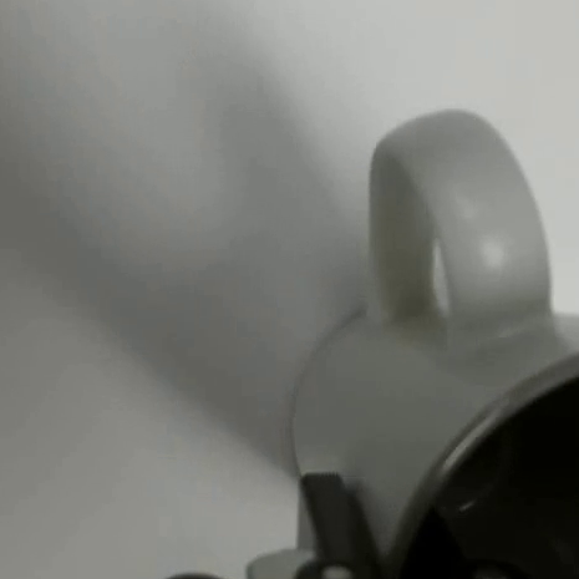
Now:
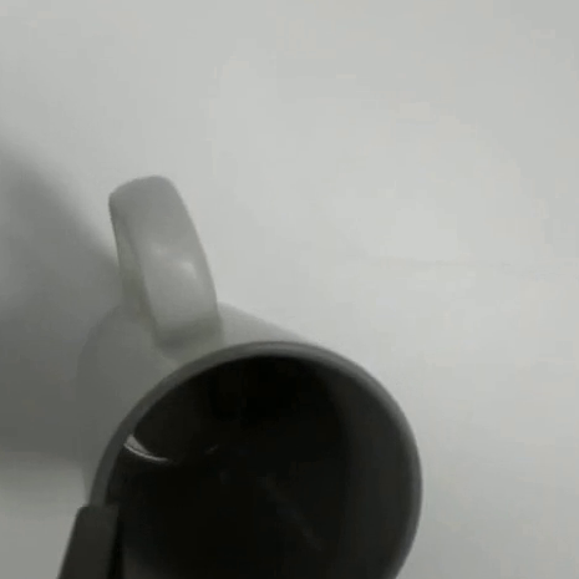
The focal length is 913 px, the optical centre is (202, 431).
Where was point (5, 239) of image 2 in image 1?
[216, 408]
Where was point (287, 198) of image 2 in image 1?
hidden
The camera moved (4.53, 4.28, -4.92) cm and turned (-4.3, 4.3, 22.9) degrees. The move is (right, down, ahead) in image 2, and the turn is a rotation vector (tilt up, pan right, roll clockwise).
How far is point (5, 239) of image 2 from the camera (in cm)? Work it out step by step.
Match in image 1: (216, 408)
Lens distortion: small
With the camera's turn undone = (216, 408) rotated by (4.3, -4.3, -22.9) degrees = (125, 351)
Shift in x = 125 - 5 = 120 px
Pixels from centre = 125 - 202 = -77 px
Depth = (focal length · move right - pixels from centre · move ahead) / shift = (913 · 4.53 - (-77) · (-4.92)) / 120 = (4135.89 - 378.84) / 120 = 3757.05 / 120 = 31.3 cm
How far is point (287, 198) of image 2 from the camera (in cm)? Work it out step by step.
Match in image 1: hidden, so can't triangulate
Depth ≈ 33.3 cm
